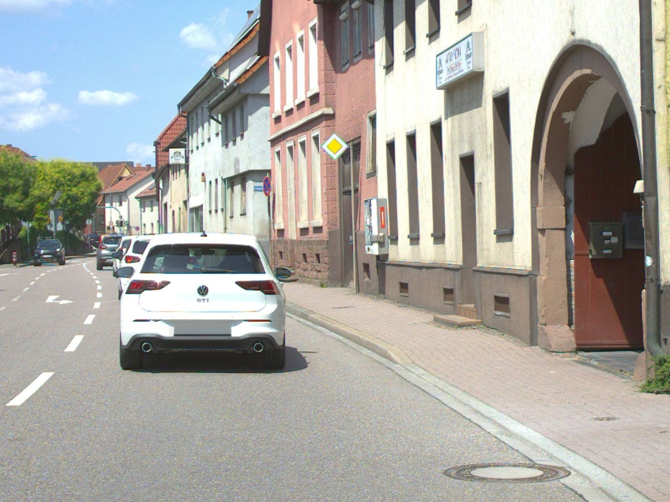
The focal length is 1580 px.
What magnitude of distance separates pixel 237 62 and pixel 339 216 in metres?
21.7

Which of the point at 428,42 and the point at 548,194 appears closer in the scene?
the point at 548,194

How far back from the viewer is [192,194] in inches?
3070

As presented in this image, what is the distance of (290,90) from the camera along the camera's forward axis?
4496 centimetres

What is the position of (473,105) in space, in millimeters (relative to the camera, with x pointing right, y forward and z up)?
(1927, 21950, 2014)

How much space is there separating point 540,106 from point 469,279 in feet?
15.1

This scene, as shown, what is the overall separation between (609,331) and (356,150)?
15.0 m

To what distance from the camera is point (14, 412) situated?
12795 millimetres

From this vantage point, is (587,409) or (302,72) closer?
(587,409)

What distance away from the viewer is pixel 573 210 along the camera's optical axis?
1770 cm

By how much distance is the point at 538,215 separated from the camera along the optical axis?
18390 millimetres

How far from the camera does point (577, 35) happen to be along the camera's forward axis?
53.9 feet

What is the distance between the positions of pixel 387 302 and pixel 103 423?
15.5 m

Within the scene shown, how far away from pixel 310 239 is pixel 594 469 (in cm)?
3163

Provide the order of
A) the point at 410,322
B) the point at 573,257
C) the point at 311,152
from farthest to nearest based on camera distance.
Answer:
the point at 311,152, the point at 410,322, the point at 573,257

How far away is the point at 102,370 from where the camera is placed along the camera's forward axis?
54.1 feet

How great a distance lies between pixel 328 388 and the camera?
14783mm

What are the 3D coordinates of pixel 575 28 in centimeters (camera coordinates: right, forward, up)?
(250, 1636, 230)

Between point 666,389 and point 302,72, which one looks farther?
point 302,72

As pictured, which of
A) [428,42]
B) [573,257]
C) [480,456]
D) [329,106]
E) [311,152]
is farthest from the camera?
[311,152]

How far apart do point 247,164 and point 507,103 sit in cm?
3501

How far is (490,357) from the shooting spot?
1755cm

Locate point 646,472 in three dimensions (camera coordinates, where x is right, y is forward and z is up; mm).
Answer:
(1902, 9596, -1344)
